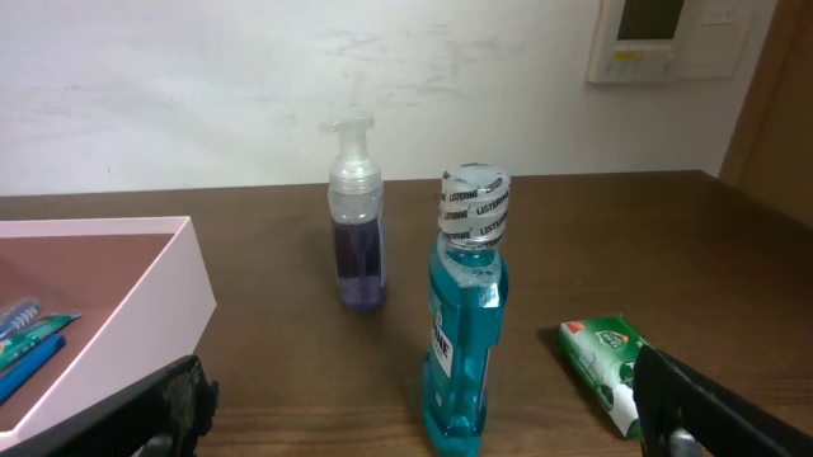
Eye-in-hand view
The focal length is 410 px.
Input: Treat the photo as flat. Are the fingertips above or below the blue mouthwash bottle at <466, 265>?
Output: In the photo, the fingertips are below the blue mouthwash bottle at <466, 265>.
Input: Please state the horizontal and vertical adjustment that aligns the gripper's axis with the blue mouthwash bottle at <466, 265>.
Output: The alignment correction needed for the blue mouthwash bottle at <466, 265> in the tool frame is 29 mm to the right and 24 mm down.
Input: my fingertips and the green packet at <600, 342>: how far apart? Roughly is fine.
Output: About 248 mm straight-line.
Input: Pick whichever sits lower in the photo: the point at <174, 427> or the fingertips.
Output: The point at <174, 427> is lower in the photo.
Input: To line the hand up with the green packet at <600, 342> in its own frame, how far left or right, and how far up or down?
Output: The in-plane displacement from the gripper axis to the green packet at <600, 342> amounts to 140 mm to the right and 125 mm down.
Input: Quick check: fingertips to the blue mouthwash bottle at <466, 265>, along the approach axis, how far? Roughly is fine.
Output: Looks like 94 mm.
